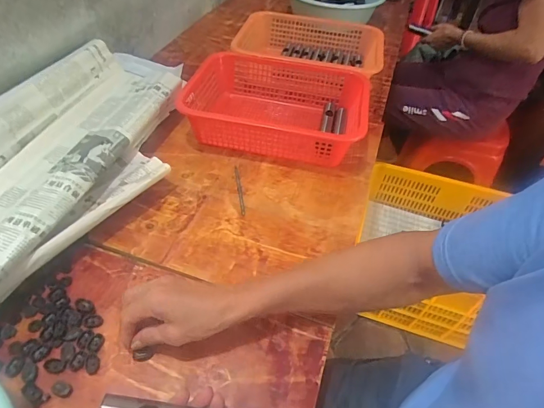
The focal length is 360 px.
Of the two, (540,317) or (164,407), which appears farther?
(164,407)

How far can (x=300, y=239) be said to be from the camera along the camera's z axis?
55.7 cm

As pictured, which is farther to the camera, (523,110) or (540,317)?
(523,110)

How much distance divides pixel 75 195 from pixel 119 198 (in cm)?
5.8

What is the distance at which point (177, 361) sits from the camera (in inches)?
16.36

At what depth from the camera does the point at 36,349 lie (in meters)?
0.406

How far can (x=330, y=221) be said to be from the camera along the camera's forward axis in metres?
0.583

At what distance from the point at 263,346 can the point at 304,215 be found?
225 mm

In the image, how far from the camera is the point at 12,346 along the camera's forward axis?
40.7 cm

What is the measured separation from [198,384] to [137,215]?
280mm

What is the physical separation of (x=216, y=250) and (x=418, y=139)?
81.6 centimetres

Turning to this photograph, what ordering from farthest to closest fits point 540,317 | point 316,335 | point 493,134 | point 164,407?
point 493,134
point 316,335
point 164,407
point 540,317

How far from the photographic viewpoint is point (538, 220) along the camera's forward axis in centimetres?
28.1

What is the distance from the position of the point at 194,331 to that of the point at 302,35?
777 mm

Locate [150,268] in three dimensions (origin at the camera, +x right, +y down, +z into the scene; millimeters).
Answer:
(-170, 90, 499)

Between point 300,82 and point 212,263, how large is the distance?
0.449 meters

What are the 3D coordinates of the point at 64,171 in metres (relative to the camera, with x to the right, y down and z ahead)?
(-0.292, -0.046, 0.500)

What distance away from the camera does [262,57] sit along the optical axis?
2.437 ft

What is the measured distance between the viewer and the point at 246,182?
24.79 inches

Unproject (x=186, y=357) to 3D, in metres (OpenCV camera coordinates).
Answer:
(-0.101, 0.181, 0.422)

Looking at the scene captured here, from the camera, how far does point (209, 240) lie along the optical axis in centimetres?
54.6

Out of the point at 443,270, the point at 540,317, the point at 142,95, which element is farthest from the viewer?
the point at 142,95

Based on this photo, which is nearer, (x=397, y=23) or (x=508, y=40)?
(x=508, y=40)
